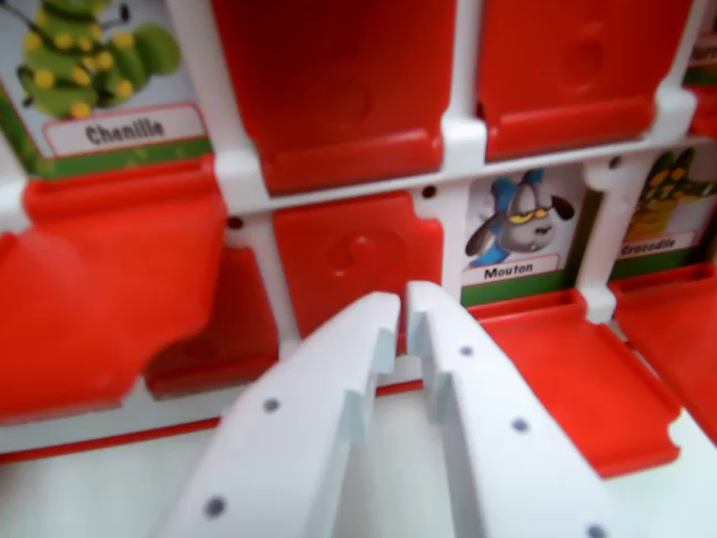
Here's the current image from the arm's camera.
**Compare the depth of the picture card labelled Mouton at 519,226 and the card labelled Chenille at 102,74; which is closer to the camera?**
card labelled Chenille

